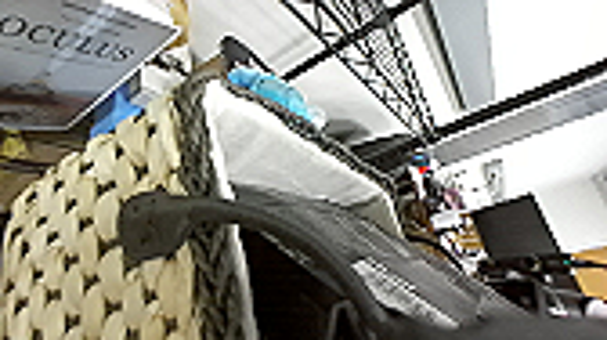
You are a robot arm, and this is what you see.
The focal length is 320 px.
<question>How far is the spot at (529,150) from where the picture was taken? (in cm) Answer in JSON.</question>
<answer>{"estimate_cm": 217}</answer>
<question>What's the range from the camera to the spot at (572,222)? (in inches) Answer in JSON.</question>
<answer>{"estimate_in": 145}</answer>
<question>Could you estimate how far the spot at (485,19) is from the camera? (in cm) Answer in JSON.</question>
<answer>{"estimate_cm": 88}</answer>
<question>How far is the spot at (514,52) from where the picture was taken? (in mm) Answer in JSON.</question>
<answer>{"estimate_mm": 1041}</answer>
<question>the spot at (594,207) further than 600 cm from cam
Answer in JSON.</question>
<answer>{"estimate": false}</answer>
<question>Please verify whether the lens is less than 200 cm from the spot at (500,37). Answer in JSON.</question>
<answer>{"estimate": true}</answer>
